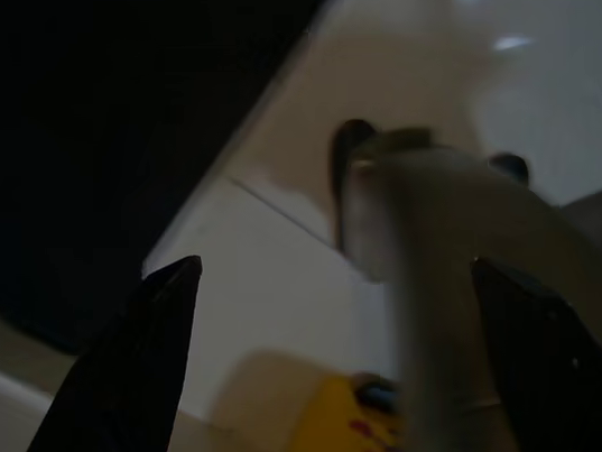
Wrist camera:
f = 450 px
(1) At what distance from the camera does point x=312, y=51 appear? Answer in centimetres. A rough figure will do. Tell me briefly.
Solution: Point x=312, y=51 is at a depth of 55 centimetres.
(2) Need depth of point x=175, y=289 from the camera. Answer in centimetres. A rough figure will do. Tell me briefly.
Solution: Point x=175, y=289 lies at roughly 9 centimetres from the camera.
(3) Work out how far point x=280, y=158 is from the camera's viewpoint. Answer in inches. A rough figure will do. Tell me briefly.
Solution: The range from the camera to point x=280, y=158 is 23 inches.
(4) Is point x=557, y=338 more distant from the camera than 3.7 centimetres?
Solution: yes
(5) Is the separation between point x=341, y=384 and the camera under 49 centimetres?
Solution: no
